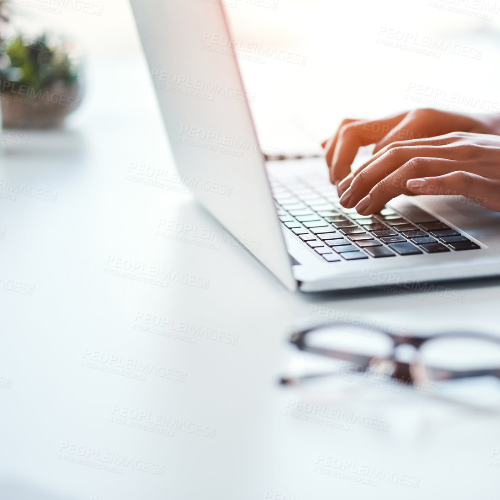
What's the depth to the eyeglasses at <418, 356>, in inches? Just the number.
25.4
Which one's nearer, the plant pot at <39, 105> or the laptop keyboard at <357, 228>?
laptop keyboard
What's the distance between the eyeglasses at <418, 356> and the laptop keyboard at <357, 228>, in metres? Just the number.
0.199
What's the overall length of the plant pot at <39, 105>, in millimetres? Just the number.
87
